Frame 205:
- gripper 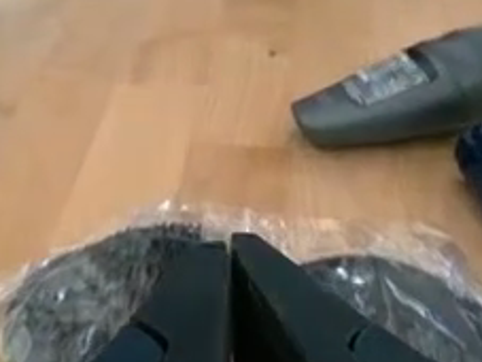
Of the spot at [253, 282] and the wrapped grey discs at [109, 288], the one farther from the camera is the wrapped grey discs at [109, 288].
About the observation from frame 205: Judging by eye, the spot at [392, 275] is two hundred forty-three millimetres from the camera.
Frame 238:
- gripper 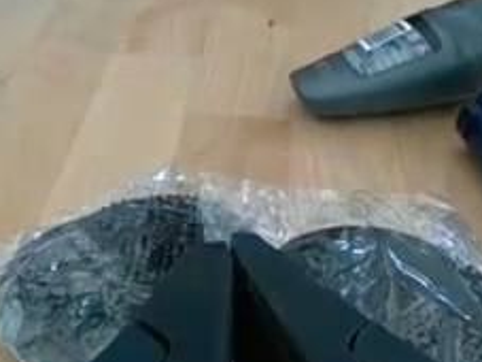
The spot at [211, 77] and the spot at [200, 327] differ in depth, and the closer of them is the spot at [200, 327].
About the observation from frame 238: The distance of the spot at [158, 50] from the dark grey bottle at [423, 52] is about one hundred thirty-four millimetres.
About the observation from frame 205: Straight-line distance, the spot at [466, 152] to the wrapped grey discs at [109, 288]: one hundred fifty-eight millimetres.
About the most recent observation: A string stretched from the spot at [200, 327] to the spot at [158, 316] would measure five millimetres.
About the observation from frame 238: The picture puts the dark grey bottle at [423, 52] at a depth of three hundred seven millimetres.
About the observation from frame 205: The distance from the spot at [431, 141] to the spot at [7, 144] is one hundred ninety-nine millimetres.
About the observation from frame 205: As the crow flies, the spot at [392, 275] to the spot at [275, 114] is one hundred twenty-four millimetres.
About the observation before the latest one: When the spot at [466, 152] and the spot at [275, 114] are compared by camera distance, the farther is the spot at [275, 114].
